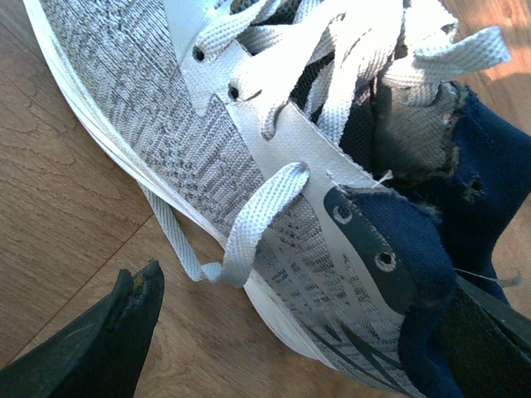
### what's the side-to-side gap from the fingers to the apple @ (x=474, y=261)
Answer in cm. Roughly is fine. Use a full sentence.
I can't find the apple in this picture.

